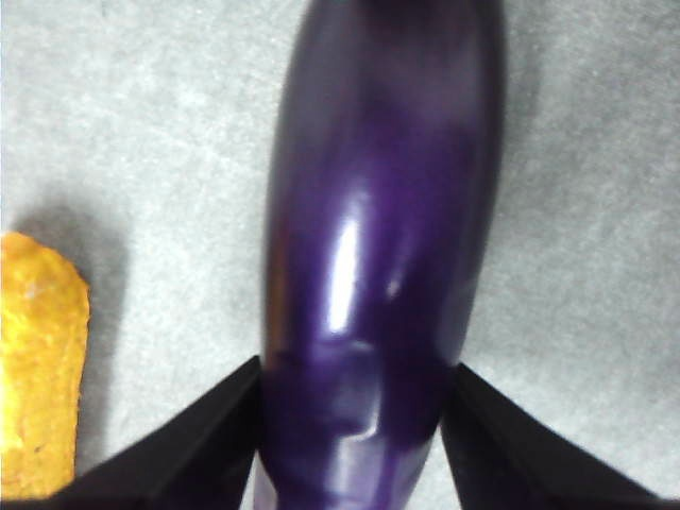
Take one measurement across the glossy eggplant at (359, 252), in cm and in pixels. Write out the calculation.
Actual size ≈ 3.9 cm
Endpoints: (267, 247), (481, 260)
Size in pixels = √((481 - 267)² + (260 - 247)²) = 214 px
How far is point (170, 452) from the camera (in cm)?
7.6
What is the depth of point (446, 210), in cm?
7.7
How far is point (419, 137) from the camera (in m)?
0.073
